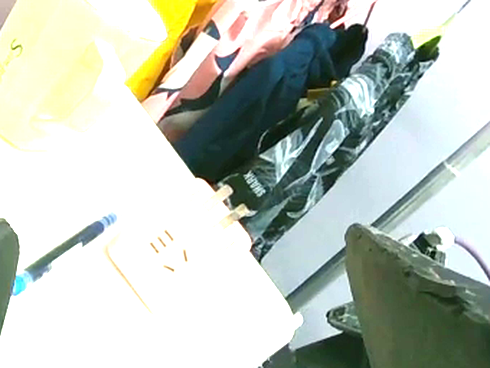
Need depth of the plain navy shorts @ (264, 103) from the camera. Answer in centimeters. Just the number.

52.5

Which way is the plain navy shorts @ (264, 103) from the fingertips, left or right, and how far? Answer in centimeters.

right: 6.9

